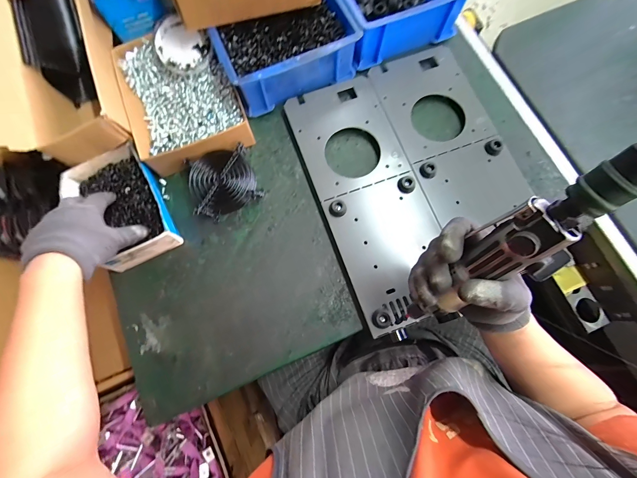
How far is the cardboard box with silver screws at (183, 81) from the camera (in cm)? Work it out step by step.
Opposite edges: (165, 17), (214, 150)
Physical size ≈ 22.0 cm
Size in pixels = √((214 − 165)² + (150 − 17)²) = 142 px
Focal length ≈ 280 px
Depth = focal length × physical size / size in pixels = 280 × 22.0 / 142 = 43.4 cm
